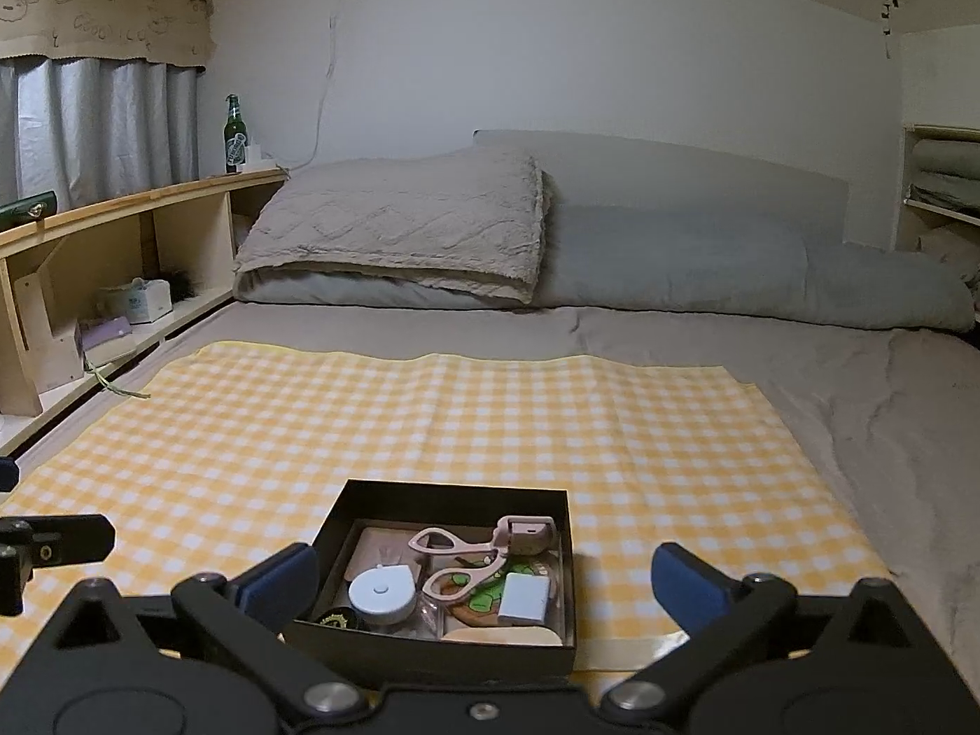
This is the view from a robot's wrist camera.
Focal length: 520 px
Is it wrong to say that the green bottle seen at column 236, row 136 sits left of the pink eyelash curler from the camera's point of view?
no
If a person has spotted the pink eyelash curler, is looking rightward in the picture the right advice for finding the green bottle seen at column 236, row 136?
no
If the two objects were slid sideways until they lined up along the camera's line of sight, which would block the other from view, the green bottle seen at column 236, row 136 or the white round tape measure?
the white round tape measure
